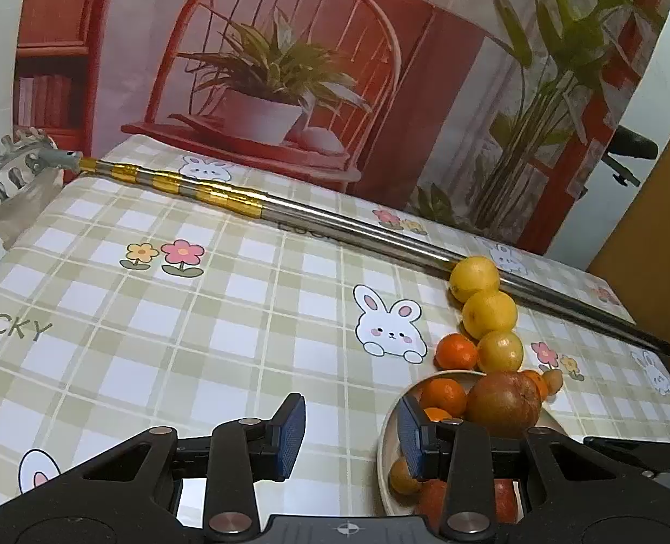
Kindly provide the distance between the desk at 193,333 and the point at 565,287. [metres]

0.559 metres

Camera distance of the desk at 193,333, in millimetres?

283 millimetres, roughly.

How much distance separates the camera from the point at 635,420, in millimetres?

It's roughly 356 millimetres from the lens.

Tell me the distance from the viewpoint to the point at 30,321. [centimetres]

23.0 centimetres, roughly.

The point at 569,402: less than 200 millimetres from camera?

no

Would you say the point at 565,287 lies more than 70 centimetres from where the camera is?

no

